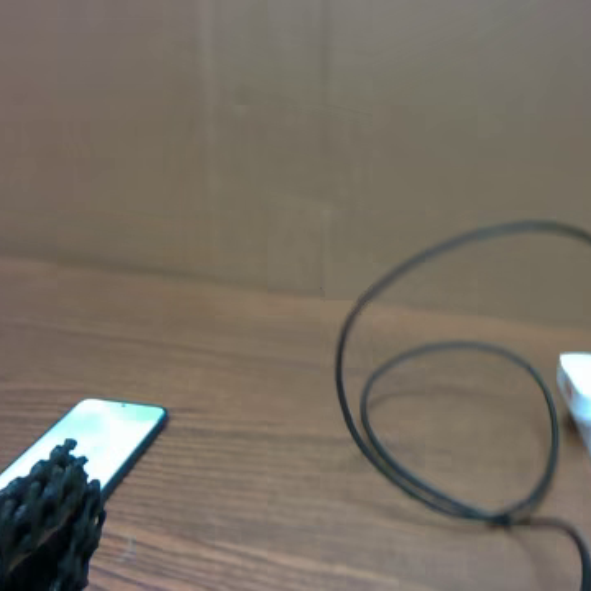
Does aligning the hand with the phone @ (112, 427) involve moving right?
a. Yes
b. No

b.

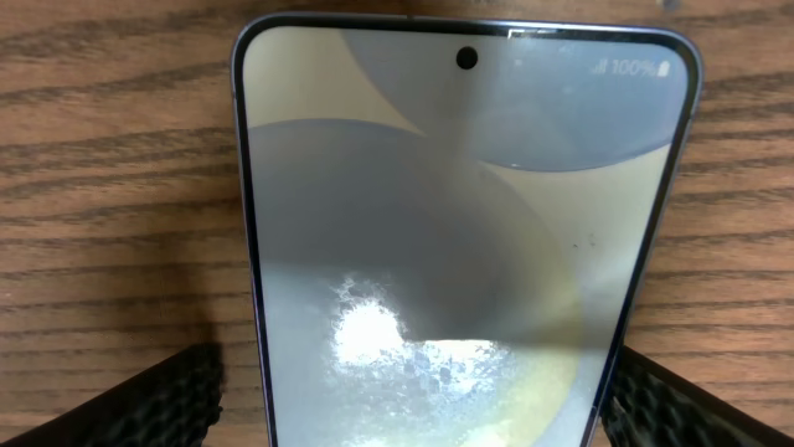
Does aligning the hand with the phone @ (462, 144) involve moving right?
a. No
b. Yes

b.

